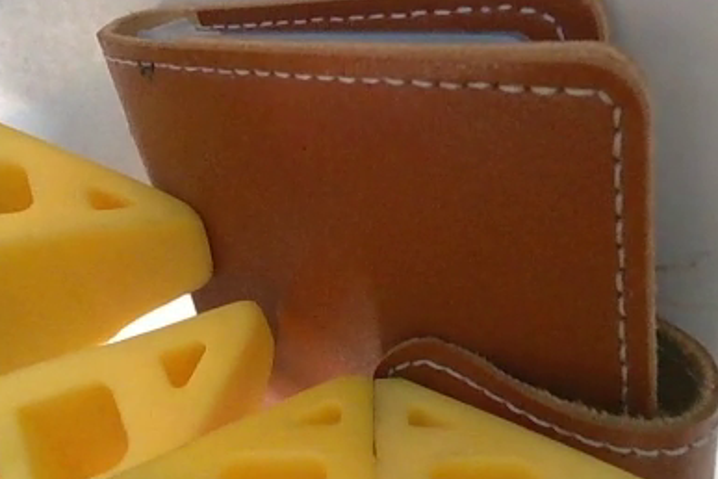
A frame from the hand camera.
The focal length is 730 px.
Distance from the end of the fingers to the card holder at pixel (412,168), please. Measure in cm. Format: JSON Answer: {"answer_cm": 3.6}
